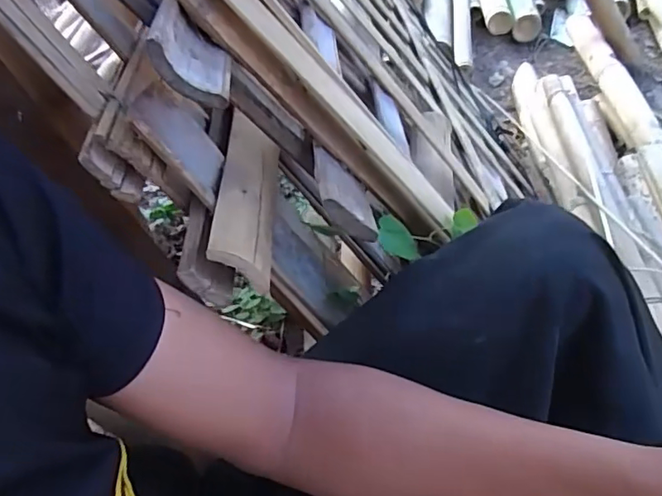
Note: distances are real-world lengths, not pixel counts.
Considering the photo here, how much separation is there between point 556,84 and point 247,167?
0.965 metres

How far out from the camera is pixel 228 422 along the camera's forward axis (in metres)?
0.314

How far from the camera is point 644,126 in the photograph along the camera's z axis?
1.184 metres

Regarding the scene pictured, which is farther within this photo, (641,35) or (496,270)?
(641,35)

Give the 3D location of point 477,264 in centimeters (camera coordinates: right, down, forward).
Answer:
(9.6, 1.1, 35.4)

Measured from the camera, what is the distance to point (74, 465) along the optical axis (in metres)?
0.227

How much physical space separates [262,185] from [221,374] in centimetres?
15.0

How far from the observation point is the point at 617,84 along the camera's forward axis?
1310 millimetres

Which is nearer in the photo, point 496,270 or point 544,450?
point 544,450

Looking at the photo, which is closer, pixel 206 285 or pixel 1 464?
pixel 1 464

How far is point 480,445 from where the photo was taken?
0.279 metres

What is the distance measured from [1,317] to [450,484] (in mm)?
222

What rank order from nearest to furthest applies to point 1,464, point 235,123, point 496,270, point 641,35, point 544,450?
point 1,464
point 544,450
point 496,270
point 235,123
point 641,35

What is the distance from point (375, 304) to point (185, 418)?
0.150m

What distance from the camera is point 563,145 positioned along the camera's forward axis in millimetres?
1119

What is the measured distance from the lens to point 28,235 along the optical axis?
23.0 centimetres

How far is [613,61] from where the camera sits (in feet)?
4.479

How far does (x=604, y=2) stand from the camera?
1.468 metres

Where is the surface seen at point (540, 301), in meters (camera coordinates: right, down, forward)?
(0.126, 0.032, 0.325)

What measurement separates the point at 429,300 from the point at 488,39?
1.617 metres

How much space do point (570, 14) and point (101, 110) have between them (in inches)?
65.65

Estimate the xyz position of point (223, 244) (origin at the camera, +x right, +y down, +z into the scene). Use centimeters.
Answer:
(-6.5, -0.2, 34.2)

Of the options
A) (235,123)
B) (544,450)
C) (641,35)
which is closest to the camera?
(544,450)
